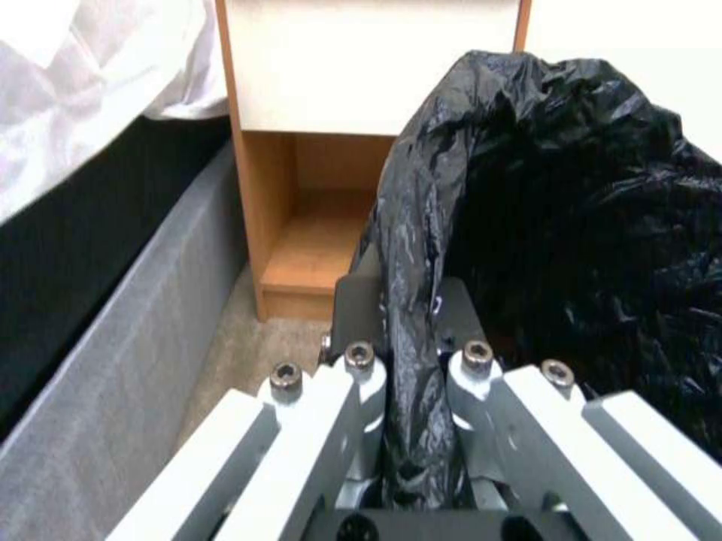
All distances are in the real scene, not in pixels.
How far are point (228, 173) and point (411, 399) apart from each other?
2.205 ft

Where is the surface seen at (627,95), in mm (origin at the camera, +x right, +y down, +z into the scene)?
(117, -56, 157)

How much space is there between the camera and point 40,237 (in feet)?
1.09

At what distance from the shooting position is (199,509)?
0.208 feet

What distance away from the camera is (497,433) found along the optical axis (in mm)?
86

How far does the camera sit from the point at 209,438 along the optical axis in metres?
0.07

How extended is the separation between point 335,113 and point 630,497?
1.608ft

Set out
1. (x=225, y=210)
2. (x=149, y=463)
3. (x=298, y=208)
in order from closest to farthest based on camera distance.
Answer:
(x=149, y=463)
(x=225, y=210)
(x=298, y=208)

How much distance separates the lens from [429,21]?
444 millimetres

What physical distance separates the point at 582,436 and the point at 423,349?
3.8cm

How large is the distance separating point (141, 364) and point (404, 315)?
42.1 centimetres

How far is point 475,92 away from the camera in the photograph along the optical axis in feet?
0.44

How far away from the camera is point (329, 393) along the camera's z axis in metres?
0.08

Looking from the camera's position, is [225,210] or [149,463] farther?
[225,210]

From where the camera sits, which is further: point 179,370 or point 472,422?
point 179,370

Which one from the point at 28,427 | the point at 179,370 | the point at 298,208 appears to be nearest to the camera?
the point at 28,427

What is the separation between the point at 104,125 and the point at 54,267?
0.410ft

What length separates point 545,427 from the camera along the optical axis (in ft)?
0.23

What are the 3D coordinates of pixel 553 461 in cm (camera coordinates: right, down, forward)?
(3.6, 2.7, 6.7)

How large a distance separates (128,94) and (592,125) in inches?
14.13

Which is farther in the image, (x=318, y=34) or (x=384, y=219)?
(x=318, y=34)

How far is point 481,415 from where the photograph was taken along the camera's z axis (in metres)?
0.09

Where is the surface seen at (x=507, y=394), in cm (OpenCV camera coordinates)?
(3.3, 2.1, 8.0)
